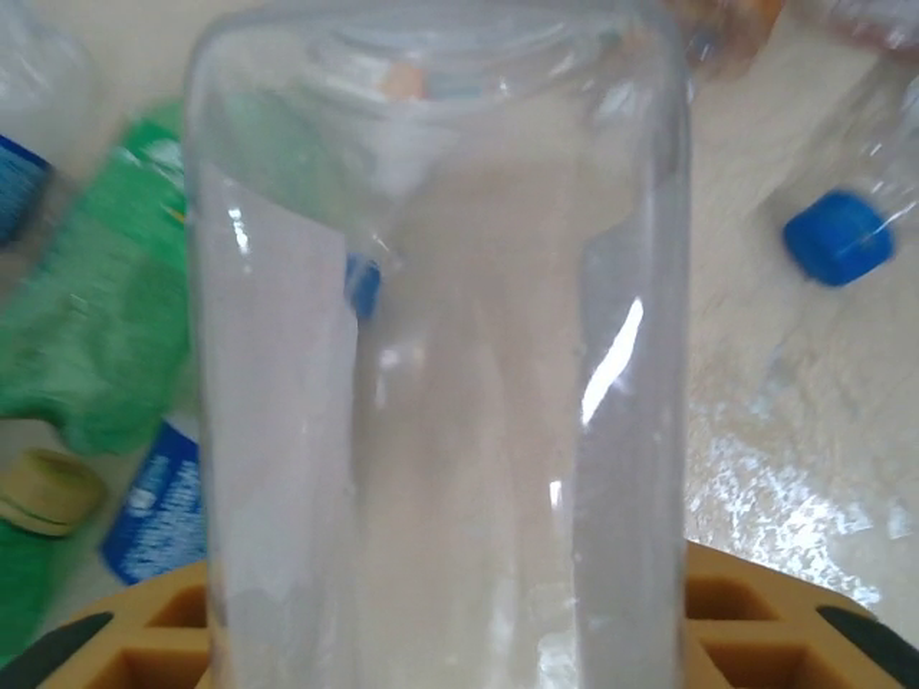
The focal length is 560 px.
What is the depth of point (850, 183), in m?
0.21
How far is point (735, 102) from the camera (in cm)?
22.3
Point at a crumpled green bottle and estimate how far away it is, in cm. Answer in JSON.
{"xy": [102, 330], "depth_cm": 16.6}
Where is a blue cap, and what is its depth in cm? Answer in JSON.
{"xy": [840, 238], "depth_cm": 18.3}
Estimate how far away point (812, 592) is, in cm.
6.5
